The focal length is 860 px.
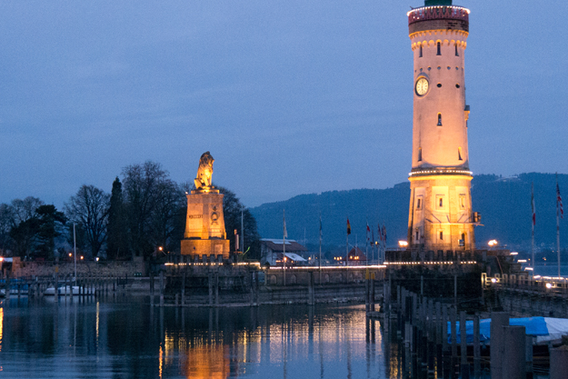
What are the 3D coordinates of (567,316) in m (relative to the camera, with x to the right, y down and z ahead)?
(12.83, 5.78, 39.37)

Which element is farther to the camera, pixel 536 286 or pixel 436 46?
pixel 436 46

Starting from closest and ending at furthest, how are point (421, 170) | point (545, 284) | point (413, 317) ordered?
point (413, 317) < point (545, 284) < point (421, 170)

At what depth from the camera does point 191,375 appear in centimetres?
3352

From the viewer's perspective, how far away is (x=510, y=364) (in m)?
13.1

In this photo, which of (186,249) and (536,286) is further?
(186,249)

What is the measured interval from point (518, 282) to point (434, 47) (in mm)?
21494

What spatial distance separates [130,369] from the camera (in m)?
35.3

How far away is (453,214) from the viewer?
221 feet

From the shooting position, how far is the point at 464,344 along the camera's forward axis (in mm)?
24497

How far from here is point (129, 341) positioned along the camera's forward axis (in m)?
46.6

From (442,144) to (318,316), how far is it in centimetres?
1646

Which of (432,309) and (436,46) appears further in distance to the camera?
(436,46)

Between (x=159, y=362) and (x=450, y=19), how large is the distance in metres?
40.8

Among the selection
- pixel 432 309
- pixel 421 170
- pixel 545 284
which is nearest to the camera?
pixel 432 309

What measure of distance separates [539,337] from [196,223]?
47905 millimetres

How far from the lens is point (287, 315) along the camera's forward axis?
2588 inches

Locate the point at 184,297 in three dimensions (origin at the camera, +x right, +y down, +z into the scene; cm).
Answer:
(-867, 938, 7380)

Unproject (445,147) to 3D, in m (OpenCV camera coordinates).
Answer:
(12.50, -3.22, 67.33)

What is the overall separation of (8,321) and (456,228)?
34.5 meters

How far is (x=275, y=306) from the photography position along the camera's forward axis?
251ft

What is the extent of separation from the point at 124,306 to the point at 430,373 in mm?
49421

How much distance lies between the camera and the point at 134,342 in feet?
152
